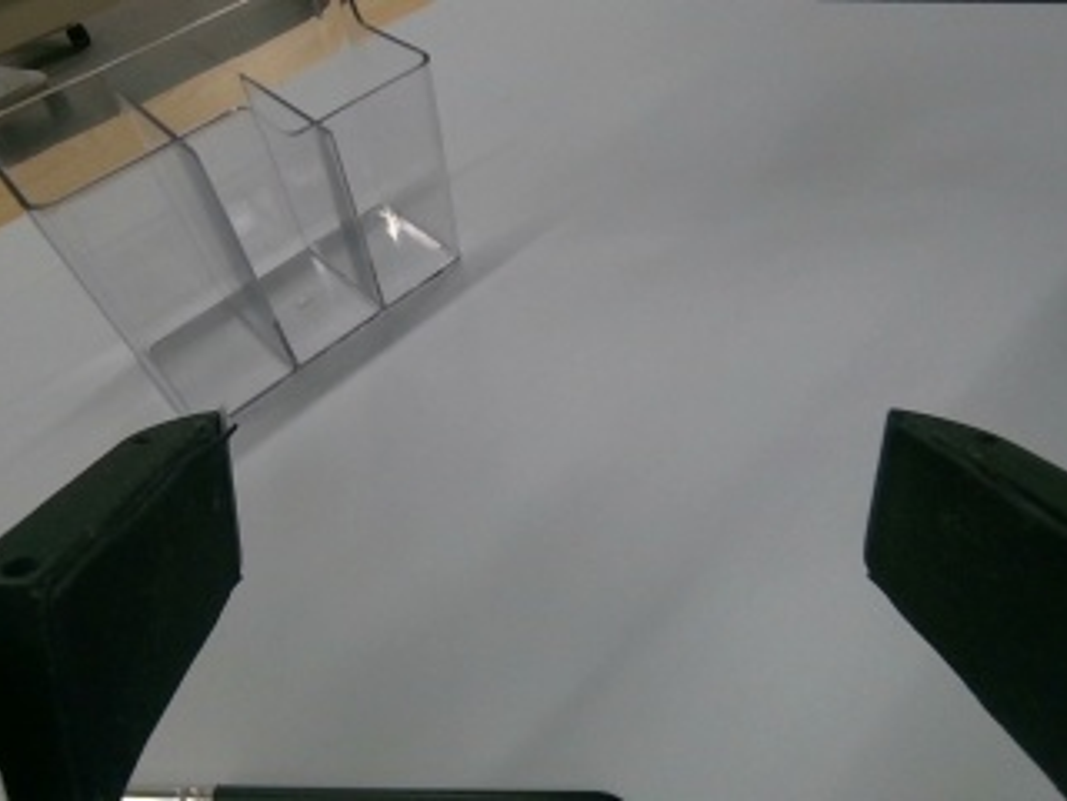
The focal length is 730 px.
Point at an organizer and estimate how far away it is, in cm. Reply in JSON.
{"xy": [225, 171], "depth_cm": 20.5}
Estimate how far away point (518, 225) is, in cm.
31.0
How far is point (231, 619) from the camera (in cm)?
21.6
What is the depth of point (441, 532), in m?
0.225
